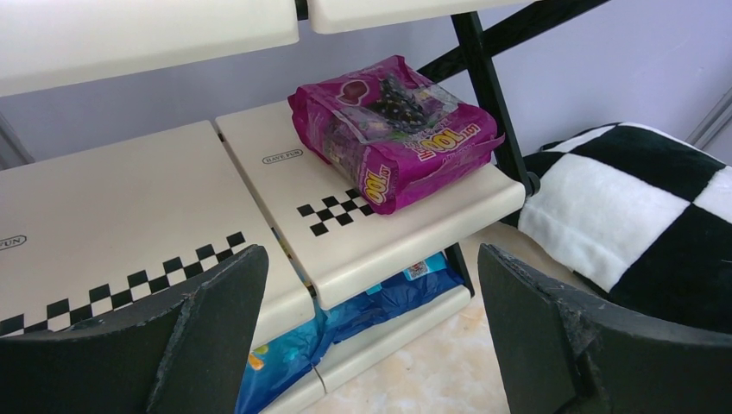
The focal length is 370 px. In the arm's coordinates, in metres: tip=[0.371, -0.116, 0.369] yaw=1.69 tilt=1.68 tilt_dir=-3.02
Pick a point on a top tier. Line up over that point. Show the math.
Top tier: pixel (72, 42)
Spot straight below the gripper: (356, 378)
Error right in the picture: about -0.086 m
Error up in the picture: about 0.005 m
Picture right, in the arm's axes = (cos(yaw), sin(yaw)) = (cos(1.69), sin(1.69)) = (-0.119, 0.993)
Picture up, in the arm's axes = (-sin(yaw), cos(yaw)) = (-0.993, -0.119)
Move = error right * picture right + error up * picture up = -0.086 * (-0.119, 0.993) + 0.005 * (-0.993, -0.119) = (0.005, -0.086) m
Goal = tip + move = (0.371, -0.116) + (0.005, -0.086) = (0.376, -0.202) m
Distance to move = sqrt(0.005^2 + (-0.086)^2) = 0.086 m
Lined up before moving (within 0.02 m)? 0.086 >= 0.02, so no
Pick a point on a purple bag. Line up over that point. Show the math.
Purple bag: pixel (405, 138)
Spot straight below the gripper: (356, 378)
Error right in the picture: about 0.032 m
Error up in the picture: about 0.175 m
Picture right, in the arm's axes = (cos(yaw), sin(yaw)) = (cos(1.69), sin(1.69)) = (-0.119, 0.993)
Picture up, in the arm's axes = (-sin(yaw), cos(yaw)) = (-0.993, -0.119)
Move = error right * picture right + error up * picture up = 0.032 * (-0.119, 0.993) + 0.175 * (-0.993, -0.119) = (-0.178, 0.011) m
Goal = tip + move = (0.371, -0.116) + (-0.178, 0.011) = (0.193, -0.105) m
Distance to move = sqrt((-0.178)^2 + 0.011^2) = 0.178 m
Lined up before moving (within 0.02 m)? 0.178 >= 0.02, so no
